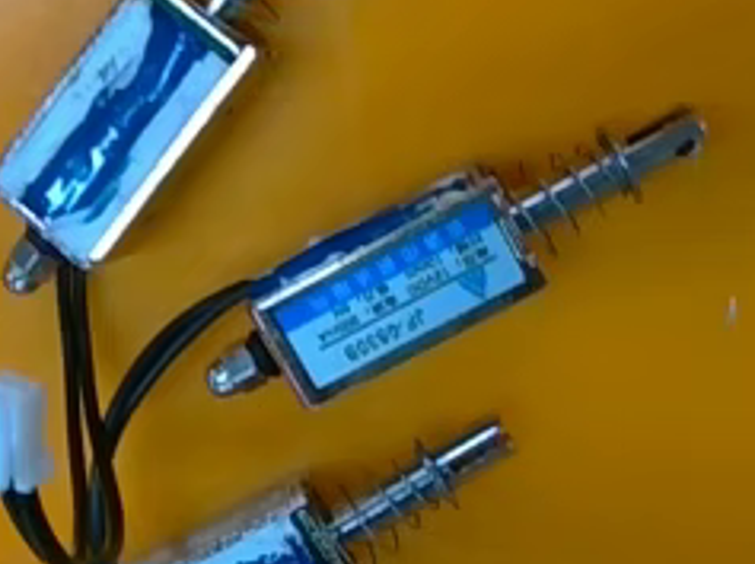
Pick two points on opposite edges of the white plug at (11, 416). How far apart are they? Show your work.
Physical size ≈ 1.4 cm
Opposite edges: (11, 374), (11, 489)
Size in pixels = 489 − 374 = 115 px
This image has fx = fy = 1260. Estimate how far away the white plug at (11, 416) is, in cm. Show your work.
Depth = focal length × physical size ÷ size in pixels = 1260 × 1.4 ÷ 115 = 15.3 cm
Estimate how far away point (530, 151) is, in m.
0.146
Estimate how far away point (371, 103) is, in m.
0.145
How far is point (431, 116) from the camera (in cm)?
14.5
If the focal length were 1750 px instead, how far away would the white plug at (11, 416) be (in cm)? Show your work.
Depth = focal length × physical size ÷ size in pixels = 1750 × 1.4 ÷ 115 = 21.3 cm
